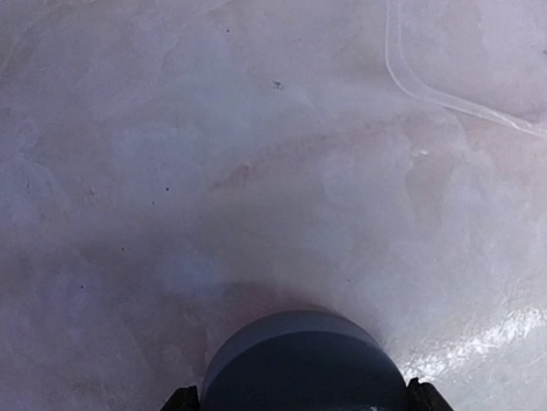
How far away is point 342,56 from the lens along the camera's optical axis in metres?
0.105

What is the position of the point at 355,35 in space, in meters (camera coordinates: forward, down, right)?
(0.105, -0.047, 0.022)

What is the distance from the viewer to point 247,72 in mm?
103

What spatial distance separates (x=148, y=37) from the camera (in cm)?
10.2

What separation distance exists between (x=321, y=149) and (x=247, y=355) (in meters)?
0.054

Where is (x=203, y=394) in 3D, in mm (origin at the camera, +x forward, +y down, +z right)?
(86, 43, -16)

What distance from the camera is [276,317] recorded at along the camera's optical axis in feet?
0.328

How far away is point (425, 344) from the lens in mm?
106

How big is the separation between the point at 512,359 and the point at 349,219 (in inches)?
2.80

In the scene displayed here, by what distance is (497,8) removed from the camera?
108 mm

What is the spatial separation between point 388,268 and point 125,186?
0.072m

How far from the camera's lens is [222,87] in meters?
0.103

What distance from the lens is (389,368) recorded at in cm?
8.4

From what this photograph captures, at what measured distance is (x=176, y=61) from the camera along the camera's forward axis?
0.102 metres

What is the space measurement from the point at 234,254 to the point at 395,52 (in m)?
0.070

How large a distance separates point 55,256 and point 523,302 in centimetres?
13.7

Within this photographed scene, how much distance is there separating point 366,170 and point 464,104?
0.037 metres

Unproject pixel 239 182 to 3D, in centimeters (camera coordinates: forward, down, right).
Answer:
(10.3, -0.6, -0.9)
